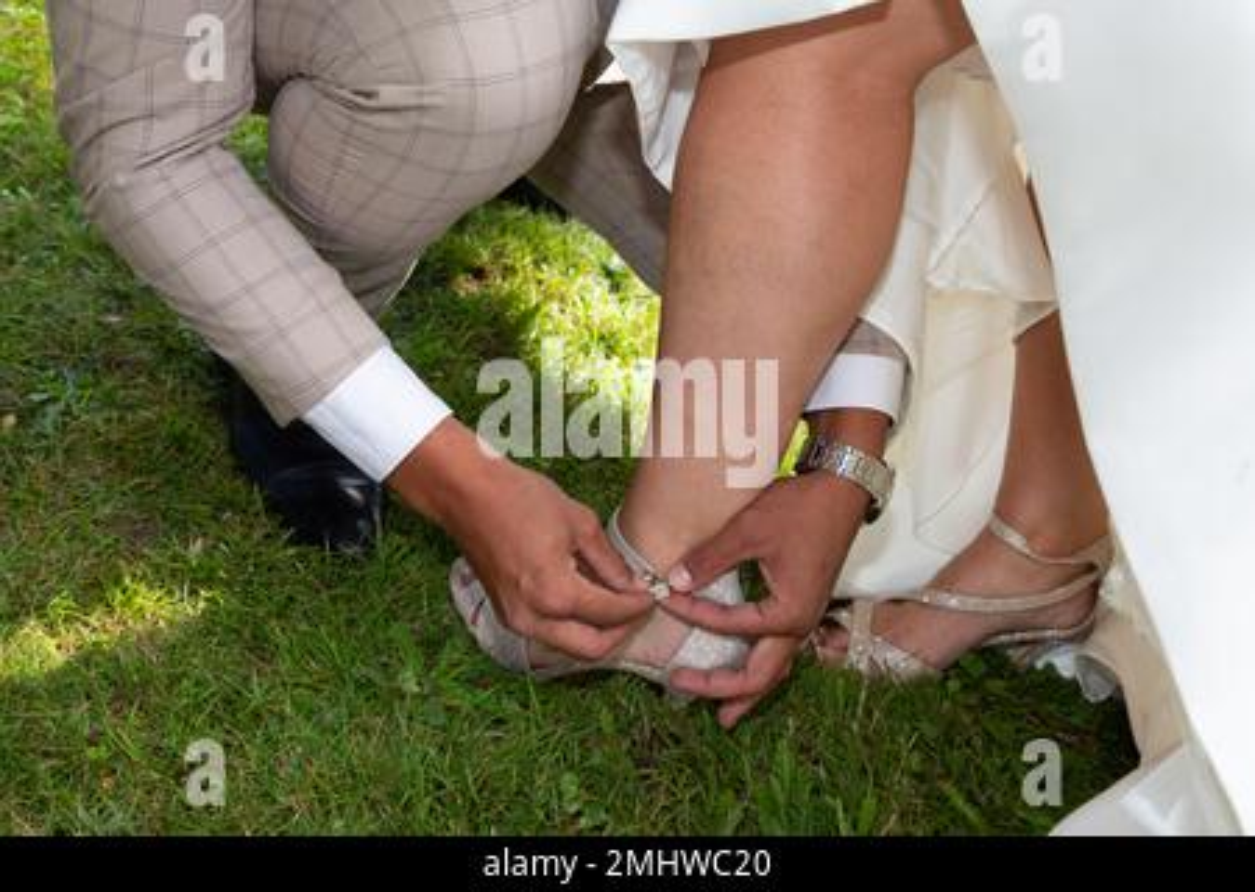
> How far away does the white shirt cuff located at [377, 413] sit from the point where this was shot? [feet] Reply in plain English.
The distance from the camera to the white shirt cuff located at [377, 413] is 6.7 feet.
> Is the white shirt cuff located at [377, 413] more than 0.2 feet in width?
Yes
